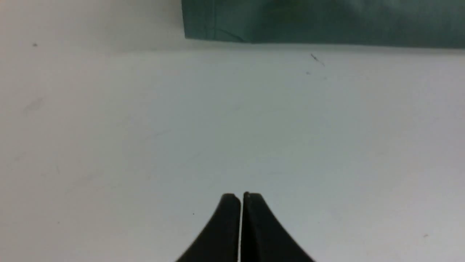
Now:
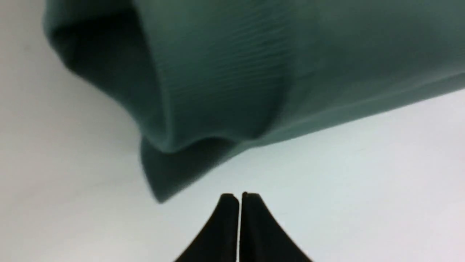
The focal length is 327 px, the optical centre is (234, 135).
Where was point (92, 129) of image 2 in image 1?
[280, 77]
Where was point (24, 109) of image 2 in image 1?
[251, 61]
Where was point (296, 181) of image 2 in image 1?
[393, 134]
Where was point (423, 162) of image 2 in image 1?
out of view
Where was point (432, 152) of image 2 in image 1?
out of view
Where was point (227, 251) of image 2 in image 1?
on the gripper
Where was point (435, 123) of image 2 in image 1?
out of view
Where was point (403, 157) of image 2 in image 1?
out of view
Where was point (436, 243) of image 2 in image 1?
out of view
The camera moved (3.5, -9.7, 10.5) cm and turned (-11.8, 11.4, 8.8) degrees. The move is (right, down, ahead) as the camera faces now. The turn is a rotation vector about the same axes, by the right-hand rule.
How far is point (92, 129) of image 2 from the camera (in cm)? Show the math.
Same point in image 1: (280, 77)
Lens distortion: small
Corrected for the turn = (280, 77) rotated by (11.8, -11.4, -8.8) degrees = (200, 3)
Disparity in y = 3 - 129 = -126 px
Pixels from centre = 3 - 135 = -132 px
Depth = (focal length * move down - pixels from centre * move ahead) / disparity = (327 * (-9.7) - (-132) * 10.5) / (-126) = (-3171.9 - (-1386)) / (-126) = -1785.9 / (-126) = 14.2 cm
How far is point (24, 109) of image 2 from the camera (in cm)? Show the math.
Same point in image 1: (251, 61)
Lens distortion: small
Corrected for the turn = (251, 61) rotated by (11.8, -11.4, -8.8) degrees = (166, -13)
Disparity in x = 166 - 24 = 142 px
Pixels from centre = 166 - 234 = -68 px
Depth = (focal length * move right - pixels from centre * move ahead) / disparity = (327 * 3.5 - (-68) * 10.5) / 142 = (1144.5 - (-714)) / 142 = 1858.5 / 142 = 13.1 cm
